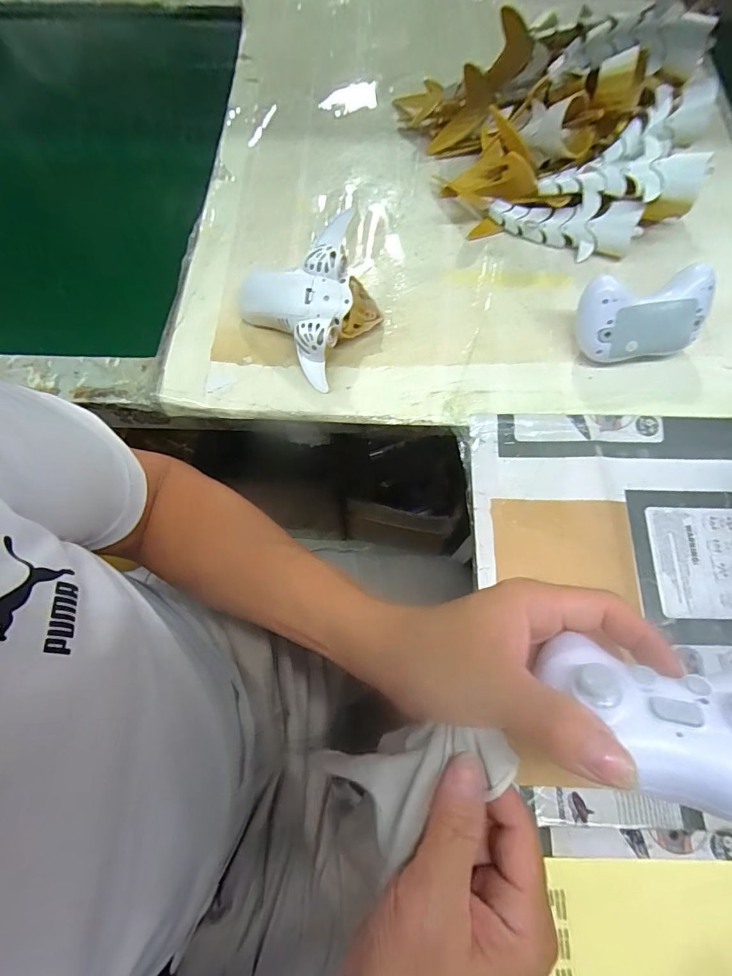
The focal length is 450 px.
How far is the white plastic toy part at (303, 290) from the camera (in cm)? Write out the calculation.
Opposite edges: (353, 210), (306, 380)
Physical span ≈ 15.2 cm
Apparent span = sqrt((353 - 306)^2 + (380 - 210)^2) = 176 px
Distance from the camera = focal length * physical span / apparent span = 450 * 15.2 / 176 = 38.9 cm
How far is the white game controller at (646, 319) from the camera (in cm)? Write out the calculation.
Opposite edges: (575, 321), (711, 305)
Physical span ≈ 12.2 cm
Apparent span = sqrt((711 - 575)^2 + (321 - 305)^2) = 137 px
Distance from the camera = focal length * physical span / apparent span = 450 * 12.2 / 137 = 40.1 cm
